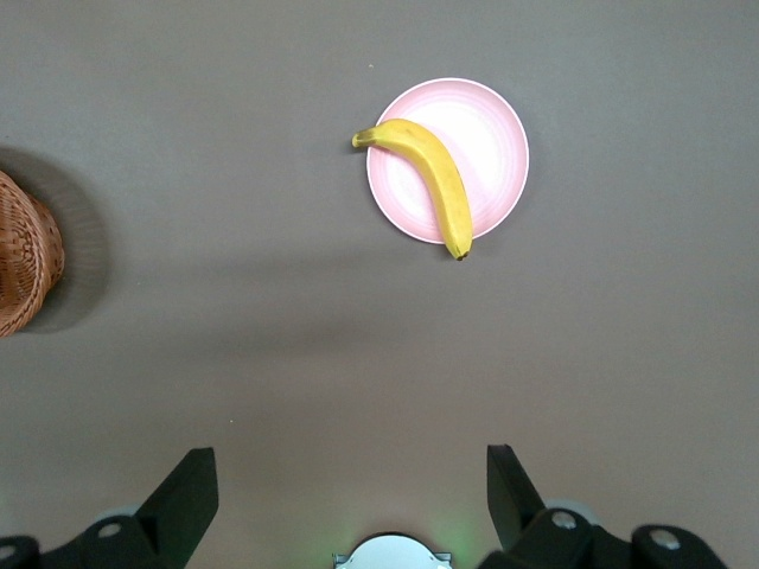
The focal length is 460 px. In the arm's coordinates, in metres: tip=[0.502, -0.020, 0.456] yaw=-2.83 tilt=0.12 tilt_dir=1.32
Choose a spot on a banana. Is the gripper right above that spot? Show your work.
Banana: at (404, 136)
Where the gripper would land: (392, 257)
Error right in the image ≈ 0.017 m
Error up in the image ≈ 0.149 m
Image right, in the arm's axes = (cos(yaw), sin(yaw)) = (cos(-2.83), sin(-2.83)) = (-0.952, -0.307)
Image up, in the arm's axes = (-sin(yaw), cos(yaw)) = (0.307, -0.952)
Move = error right × image right + error up × image up = 0.017 × (-0.952, -0.307) + 0.149 × (0.307, -0.952) = (0.030, -0.147) m
New position = tip + move = (0.502, -0.020) + (0.030, -0.147) = (0.532, -0.167) m
Distance to move = √(0.030² + (-0.147)²) = 0.150 m
Lined up (within 0.02 m)? 0.150 ≥ 0.02, so no
